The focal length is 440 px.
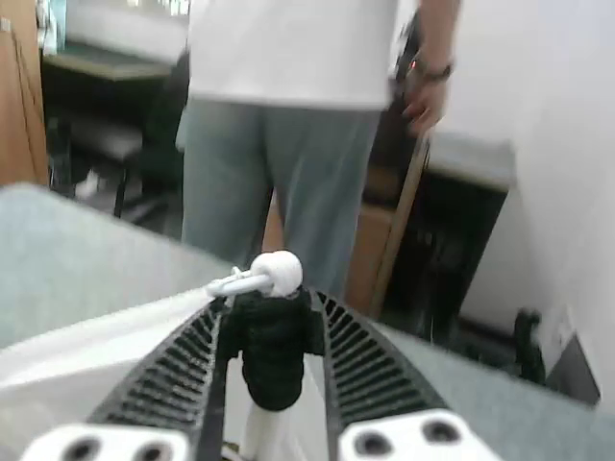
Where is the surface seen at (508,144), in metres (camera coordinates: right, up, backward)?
(0.729, 0.291, -1.541)

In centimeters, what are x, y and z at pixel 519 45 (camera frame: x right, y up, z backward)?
(71.6, 59.8, -144.1)

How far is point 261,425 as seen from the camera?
0.136 meters

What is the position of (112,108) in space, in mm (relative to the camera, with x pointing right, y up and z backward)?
(-903, 572, -2100)

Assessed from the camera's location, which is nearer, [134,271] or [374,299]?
[134,271]

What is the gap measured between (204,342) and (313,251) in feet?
2.409

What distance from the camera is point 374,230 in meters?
1.314

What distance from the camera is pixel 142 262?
57.1cm

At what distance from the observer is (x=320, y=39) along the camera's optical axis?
631mm

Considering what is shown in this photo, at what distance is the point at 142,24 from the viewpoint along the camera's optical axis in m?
2.065

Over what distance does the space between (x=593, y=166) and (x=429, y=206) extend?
0.511 m

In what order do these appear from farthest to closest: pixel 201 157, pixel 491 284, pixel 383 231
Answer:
pixel 491 284, pixel 383 231, pixel 201 157

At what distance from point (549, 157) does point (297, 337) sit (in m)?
1.603

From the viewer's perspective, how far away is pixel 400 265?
1644mm

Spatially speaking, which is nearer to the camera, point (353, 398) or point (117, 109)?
point (353, 398)

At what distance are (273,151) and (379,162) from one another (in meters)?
0.671

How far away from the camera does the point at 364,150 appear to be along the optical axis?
0.761 metres

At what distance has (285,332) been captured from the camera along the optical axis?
12.3 cm

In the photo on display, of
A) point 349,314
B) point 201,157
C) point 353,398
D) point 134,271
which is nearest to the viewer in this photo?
point 353,398

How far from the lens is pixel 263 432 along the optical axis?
0.137m

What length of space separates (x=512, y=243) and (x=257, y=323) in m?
1.666

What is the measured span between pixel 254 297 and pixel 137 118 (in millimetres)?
2184

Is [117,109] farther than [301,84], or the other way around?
[117,109]
